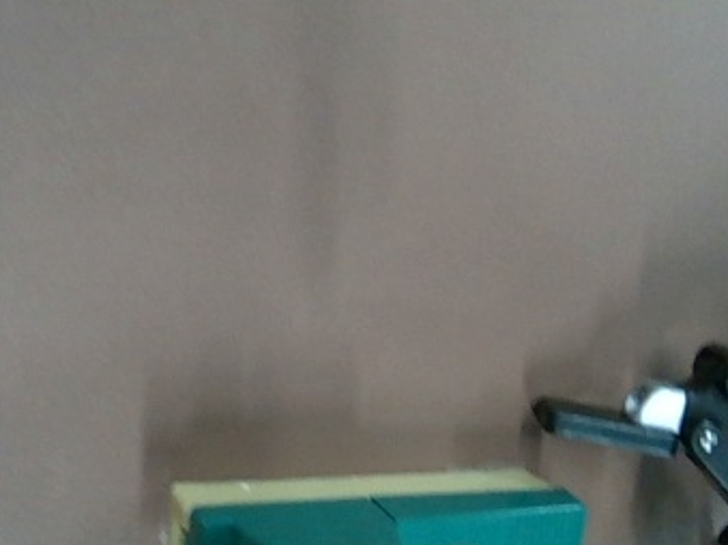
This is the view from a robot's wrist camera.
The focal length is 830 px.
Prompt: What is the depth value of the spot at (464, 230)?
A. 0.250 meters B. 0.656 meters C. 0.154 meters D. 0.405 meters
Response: A.

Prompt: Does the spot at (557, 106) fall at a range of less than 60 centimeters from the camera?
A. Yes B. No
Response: A.

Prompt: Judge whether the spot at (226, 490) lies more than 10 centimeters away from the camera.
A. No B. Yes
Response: B.

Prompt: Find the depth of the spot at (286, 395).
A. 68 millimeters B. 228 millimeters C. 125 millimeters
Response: B.

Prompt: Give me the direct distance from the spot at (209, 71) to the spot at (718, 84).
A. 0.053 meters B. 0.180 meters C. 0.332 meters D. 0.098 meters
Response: B.

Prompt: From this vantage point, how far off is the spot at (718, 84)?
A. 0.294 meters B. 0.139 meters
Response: A.

